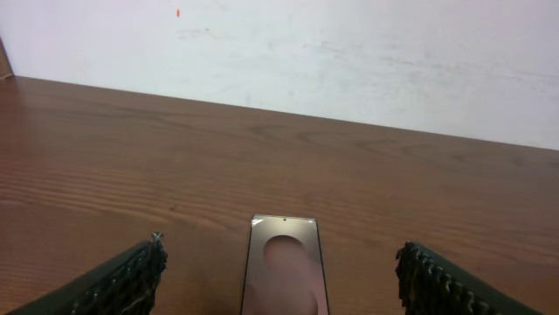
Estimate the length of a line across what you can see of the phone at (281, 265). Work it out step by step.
Actual size: about 7.8 cm
Opposite edges: (246, 265), (322, 265)
Size in pixels = 322 - 246 = 76 px
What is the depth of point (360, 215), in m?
0.367
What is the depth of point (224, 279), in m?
0.264
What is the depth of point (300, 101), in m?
0.603
